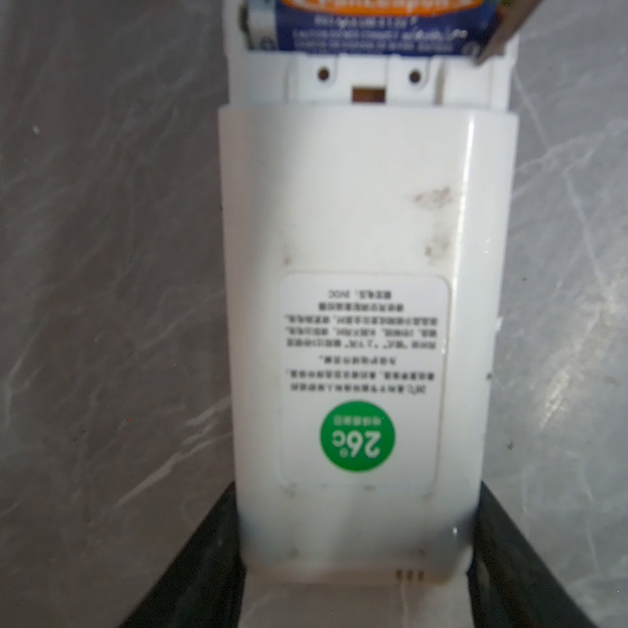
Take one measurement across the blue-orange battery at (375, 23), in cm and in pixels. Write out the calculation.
Physical size ≈ 4.1 cm
Endpoints: (247, 20), (494, 26)
Size in the image = sqrt((494 - 247)^2 + (26 - 20)^2) = 247 px
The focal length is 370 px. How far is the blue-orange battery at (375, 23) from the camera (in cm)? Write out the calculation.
Depth = focal length * physical size / size in the image = 370 * 4.1 / 247 = 6.1 cm
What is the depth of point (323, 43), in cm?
6.4
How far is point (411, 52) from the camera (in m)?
0.064
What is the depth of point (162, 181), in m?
0.092
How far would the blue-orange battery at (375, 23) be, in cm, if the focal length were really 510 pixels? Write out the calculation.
Depth = focal length * physical size / size in the image = 510 * 4.1 / 247 = 8.5 cm
